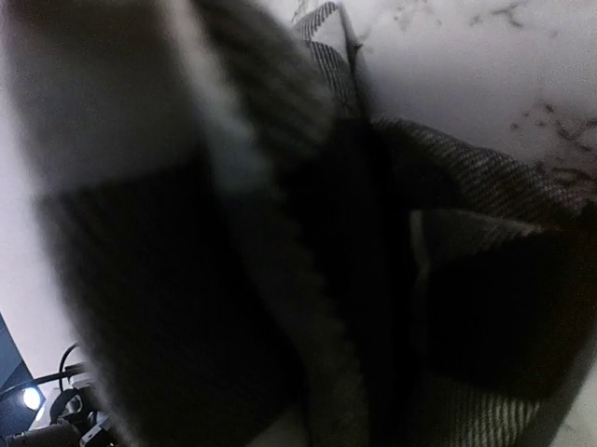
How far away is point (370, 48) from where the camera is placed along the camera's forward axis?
0.235 feet

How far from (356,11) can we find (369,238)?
0.062m

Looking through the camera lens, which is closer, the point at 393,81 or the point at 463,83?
the point at 463,83

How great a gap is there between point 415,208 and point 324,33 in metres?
0.058

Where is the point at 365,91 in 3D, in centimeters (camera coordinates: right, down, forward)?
(2.0, -3.6, 8.2)

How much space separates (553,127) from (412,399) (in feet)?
0.169

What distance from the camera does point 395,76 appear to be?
6.6 cm

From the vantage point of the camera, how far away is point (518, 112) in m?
0.037

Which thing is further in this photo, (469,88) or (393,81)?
(393,81)

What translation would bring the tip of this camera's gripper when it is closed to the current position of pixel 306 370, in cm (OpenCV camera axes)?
(0.1, -2.7, -4.5)

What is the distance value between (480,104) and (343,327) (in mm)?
42

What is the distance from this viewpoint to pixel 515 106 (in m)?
0.037

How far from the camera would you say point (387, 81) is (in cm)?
6.9

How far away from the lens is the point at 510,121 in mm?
38

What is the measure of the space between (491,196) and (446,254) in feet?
0.040

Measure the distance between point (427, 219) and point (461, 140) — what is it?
16 millimetres

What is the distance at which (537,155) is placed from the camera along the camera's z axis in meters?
0.035

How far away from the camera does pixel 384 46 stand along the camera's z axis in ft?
0.215

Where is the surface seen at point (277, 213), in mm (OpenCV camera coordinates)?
(-2, -1, 46)

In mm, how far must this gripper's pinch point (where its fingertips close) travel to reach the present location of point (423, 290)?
62

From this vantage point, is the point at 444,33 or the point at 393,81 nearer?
the point at 444,33

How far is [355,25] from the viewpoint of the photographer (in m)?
0.075

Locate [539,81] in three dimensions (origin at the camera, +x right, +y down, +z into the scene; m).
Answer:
(0.033, -0.019, 0.031)
